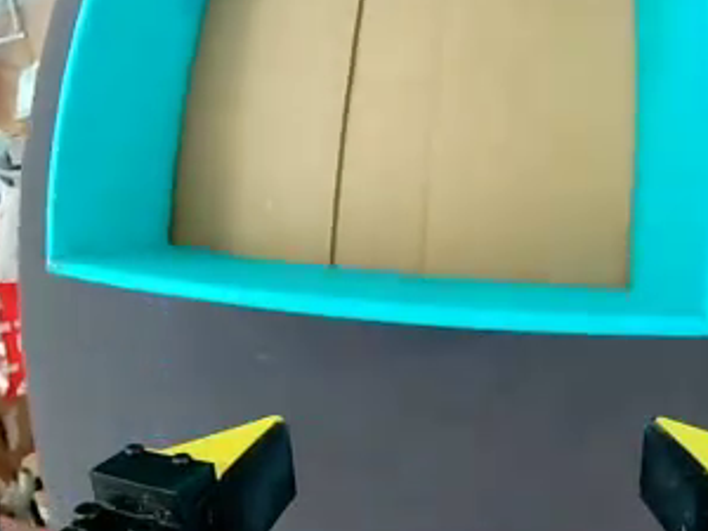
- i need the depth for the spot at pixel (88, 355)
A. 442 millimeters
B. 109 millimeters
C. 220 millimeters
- A
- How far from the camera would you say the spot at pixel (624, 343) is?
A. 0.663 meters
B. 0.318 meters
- B
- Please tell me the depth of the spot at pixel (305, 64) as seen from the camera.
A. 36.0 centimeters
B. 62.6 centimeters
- A
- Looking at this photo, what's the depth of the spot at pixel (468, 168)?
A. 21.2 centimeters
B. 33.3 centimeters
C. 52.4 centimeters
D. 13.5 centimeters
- B
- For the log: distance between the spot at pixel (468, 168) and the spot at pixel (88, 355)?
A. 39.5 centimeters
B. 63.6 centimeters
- A
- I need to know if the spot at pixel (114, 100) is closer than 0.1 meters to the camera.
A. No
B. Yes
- A
